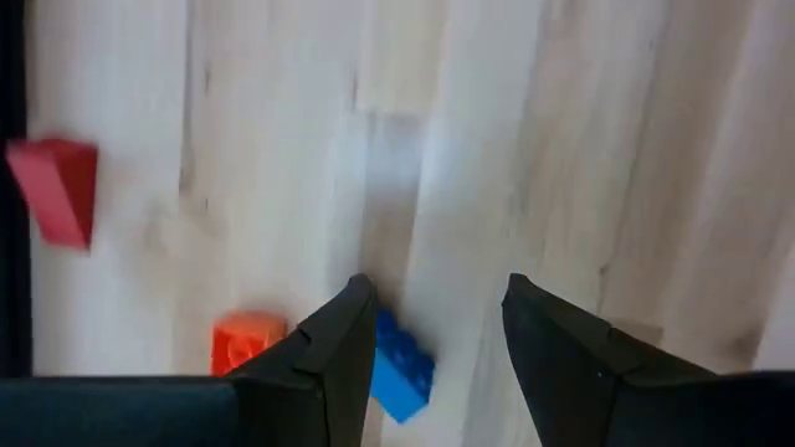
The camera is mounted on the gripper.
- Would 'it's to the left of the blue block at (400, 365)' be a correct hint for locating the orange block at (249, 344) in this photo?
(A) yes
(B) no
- (A) yes
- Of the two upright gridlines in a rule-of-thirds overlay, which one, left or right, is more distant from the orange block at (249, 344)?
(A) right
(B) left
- (A) right
